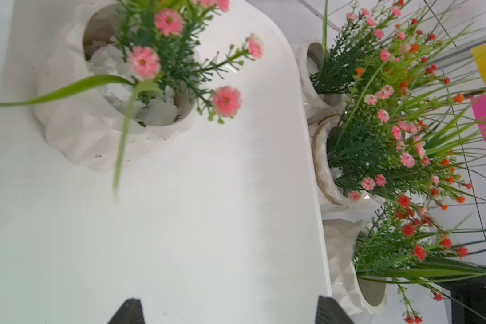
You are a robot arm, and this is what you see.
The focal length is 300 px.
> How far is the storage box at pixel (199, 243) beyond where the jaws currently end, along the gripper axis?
13.2 centimeters
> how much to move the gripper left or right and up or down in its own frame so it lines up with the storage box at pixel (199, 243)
left by 2.0 centimeters / down by 10.4 centimeters
